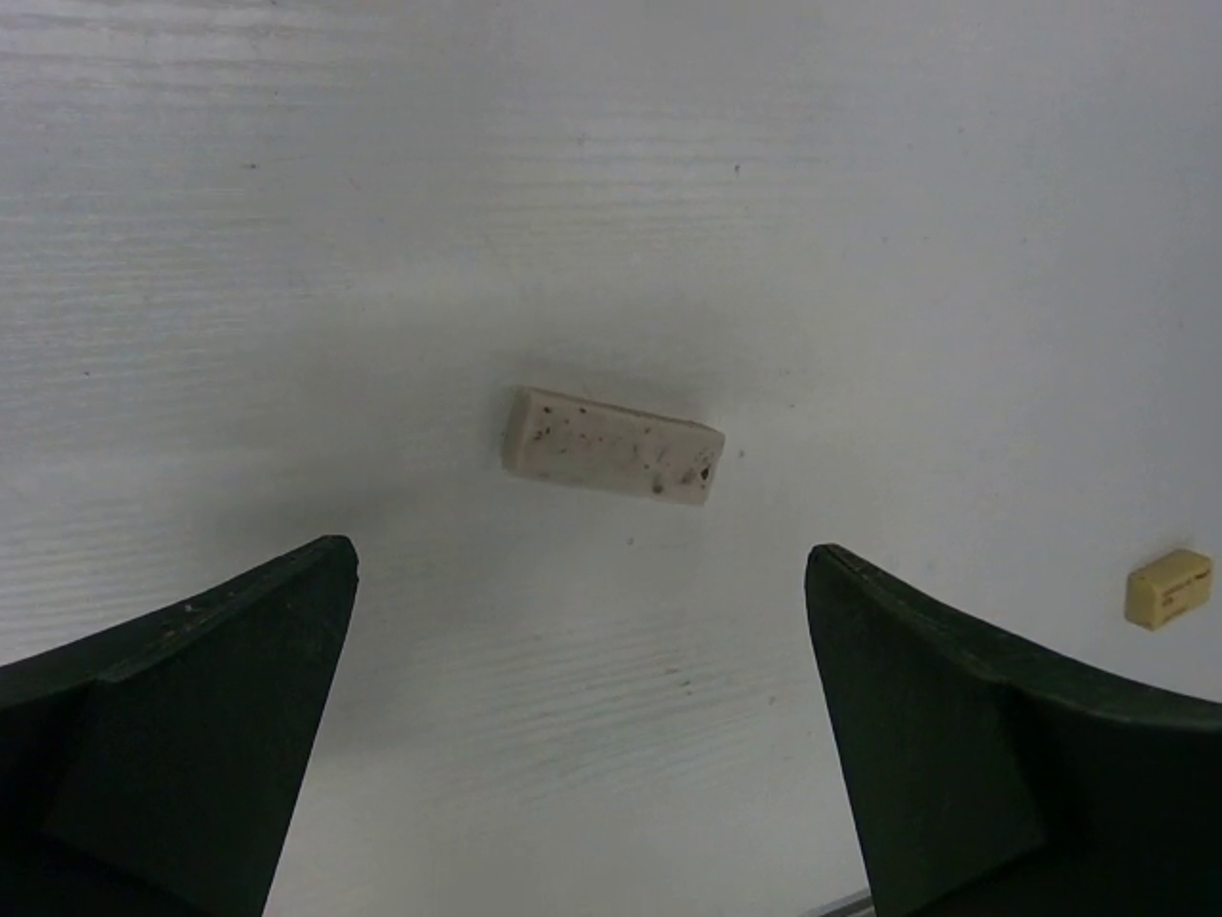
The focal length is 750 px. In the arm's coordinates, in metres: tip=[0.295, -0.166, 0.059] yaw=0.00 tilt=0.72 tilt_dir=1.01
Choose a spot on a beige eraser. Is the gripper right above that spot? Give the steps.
Beige eraser: pixel (611, 447)
Going straight down, the gripper lands at: (512, 495)
Error right in the image ≈ 0.021 m
Error up in the image ≈ 0.013 m
Image right, in the arm's axes = (cos(yaw), sin(yaw)) = (cos(0.00), sin(0.00)) = (1.000, 0.000)
Image up, in the arm's axes = (-sin(yaw), cos(yaw)) = (0.000, 1.000)
Move = error right · image right + error up · image up = 0.021 · (1.000, 0.000) + 0.013 · (0.000, 1.000) = (0.021, 0.013) m
Target = tip + move = (0.295, -0.166) + (0.021, 0.013) = (0.316, -0.153) m
Distance to move = √(0.021² + 0.013²) = 0.025 m
Lined up (within 0.02 m)? 0.025 ≥ 0.02, so no
